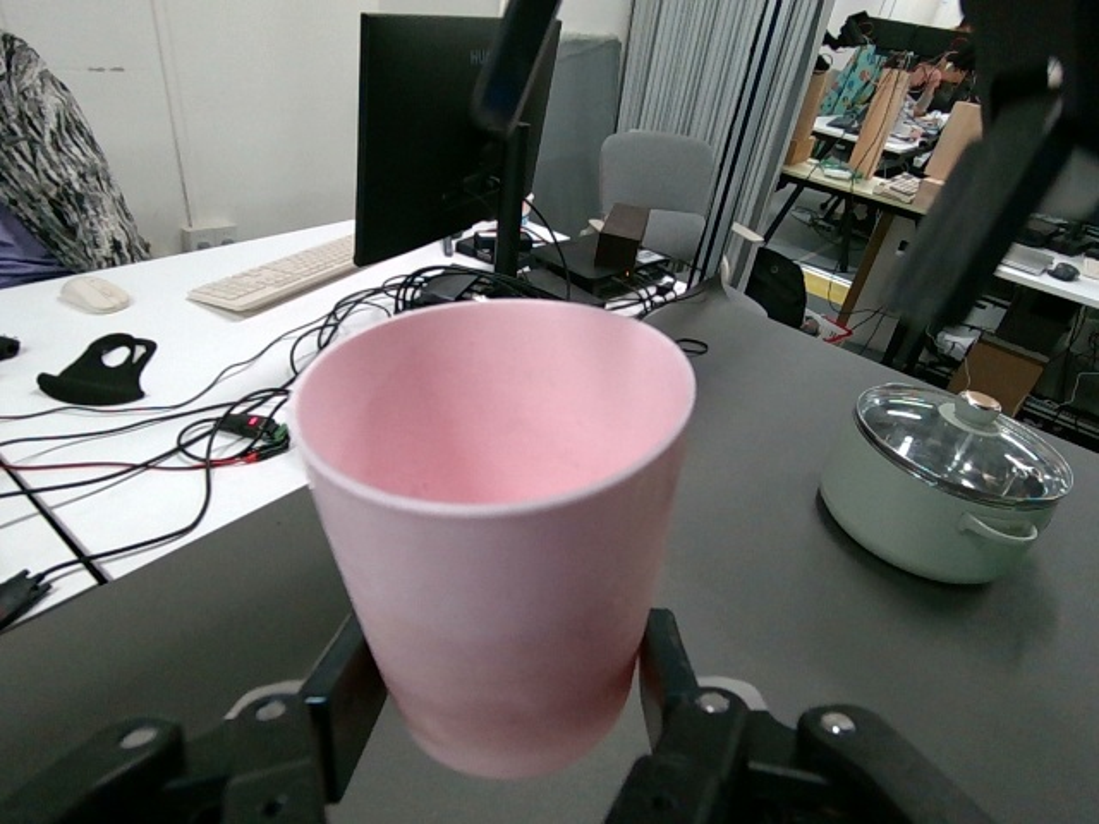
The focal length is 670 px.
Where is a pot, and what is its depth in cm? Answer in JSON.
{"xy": [948, 488], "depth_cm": 70.1}
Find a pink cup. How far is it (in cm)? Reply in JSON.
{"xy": [490, 445], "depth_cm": 15.7}
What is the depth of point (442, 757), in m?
0.14
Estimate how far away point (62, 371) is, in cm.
87.8
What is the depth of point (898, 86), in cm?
241.0
